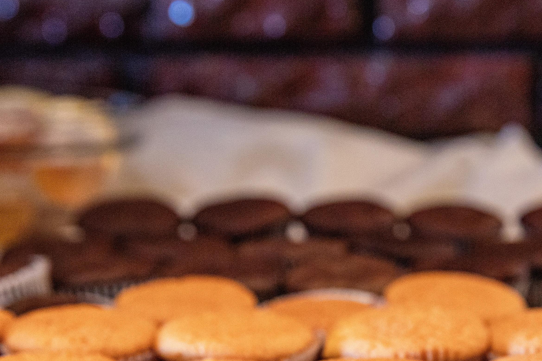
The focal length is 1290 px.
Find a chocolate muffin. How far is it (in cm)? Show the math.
Pixel: (343, 274)
Edges: (285, 277), (400, 271)
Apparent size = sqrt((400 - 285)^2 + (277 - 271)^2) = 115 px
Actual size ≈ 5.5 cm
Distance from the camera = focal length * actual size / apparent size = 1290 * 5.5 / 115 = 61.7 cm
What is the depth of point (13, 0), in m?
0.88
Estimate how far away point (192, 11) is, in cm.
87.2
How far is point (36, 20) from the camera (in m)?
0.89
